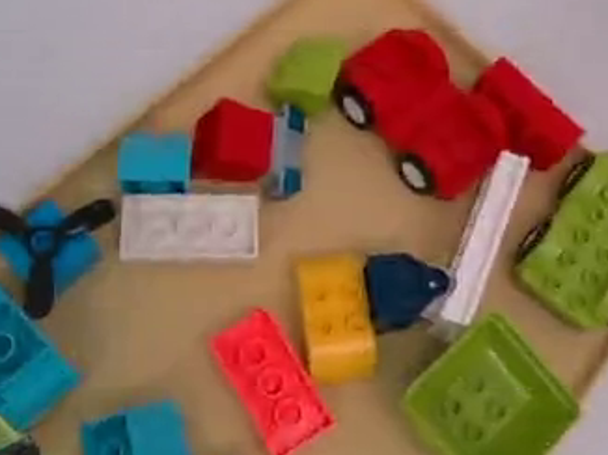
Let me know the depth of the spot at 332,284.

~0.358 meters.

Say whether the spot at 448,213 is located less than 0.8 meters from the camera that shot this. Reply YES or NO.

YES.

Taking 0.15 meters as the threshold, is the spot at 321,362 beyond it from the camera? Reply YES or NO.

YES.

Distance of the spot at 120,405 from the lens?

~0.347 meters.

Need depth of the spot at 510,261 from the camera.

~0.391 meters.

